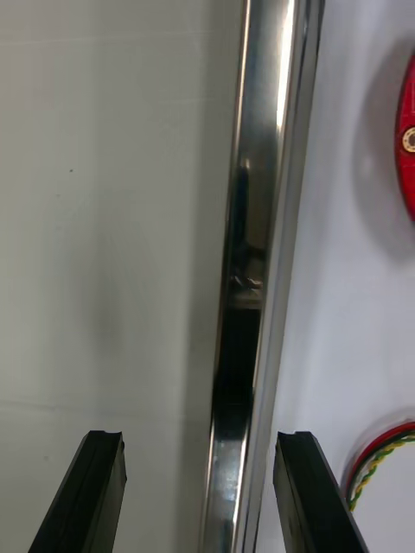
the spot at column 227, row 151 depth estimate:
4.2 inches
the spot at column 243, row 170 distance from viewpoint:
3.1 inches
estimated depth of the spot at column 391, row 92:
3.9 inches
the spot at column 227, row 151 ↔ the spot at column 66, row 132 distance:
2.0 inches
